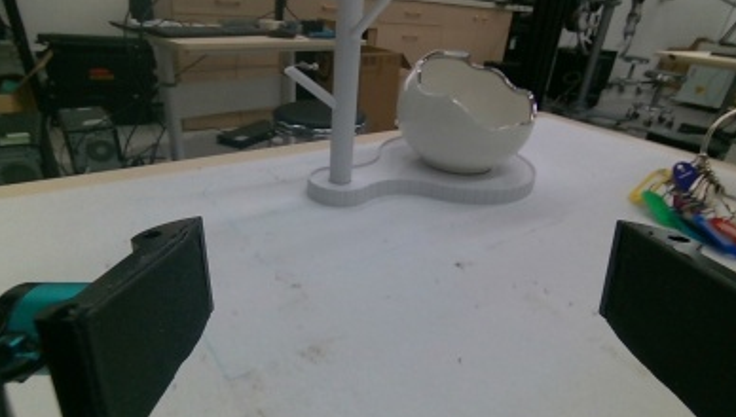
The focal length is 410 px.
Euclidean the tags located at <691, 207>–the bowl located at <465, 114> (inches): 8.8
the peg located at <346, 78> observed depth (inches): 12.8
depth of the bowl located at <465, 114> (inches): 14.1
